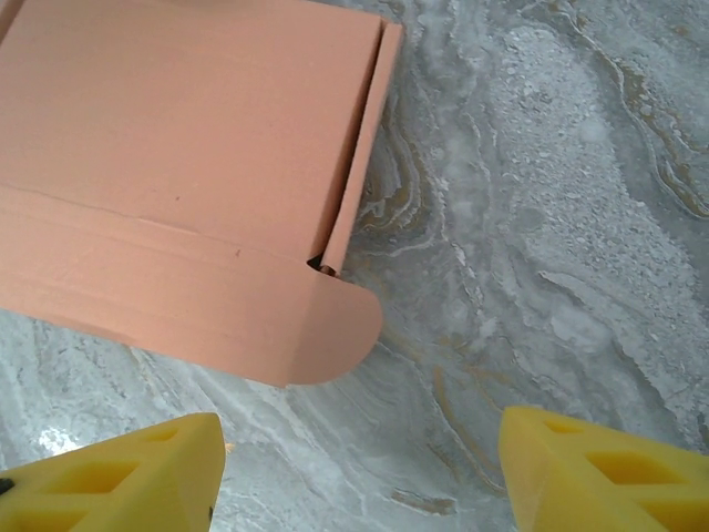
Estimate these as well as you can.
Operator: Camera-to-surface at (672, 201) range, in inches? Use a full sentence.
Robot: The surface at (672, 201) is at a depth of 7.5 in.
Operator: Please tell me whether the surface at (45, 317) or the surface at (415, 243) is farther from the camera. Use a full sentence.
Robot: Of the pair the surface at (45, 317) and the surface at (415, 243), the one farther out is the surface at (415, 243).
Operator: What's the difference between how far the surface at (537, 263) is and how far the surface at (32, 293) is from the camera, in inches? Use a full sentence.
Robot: The extra depth of the surface at (537, 263) over the surface at (32, 293) is 1.8 in.
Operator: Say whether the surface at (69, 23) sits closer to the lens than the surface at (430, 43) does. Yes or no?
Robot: yes
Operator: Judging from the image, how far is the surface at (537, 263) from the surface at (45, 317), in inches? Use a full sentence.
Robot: The surface at (537, 263) and the surface at (45, 317) sit about 7.2 in from each other.
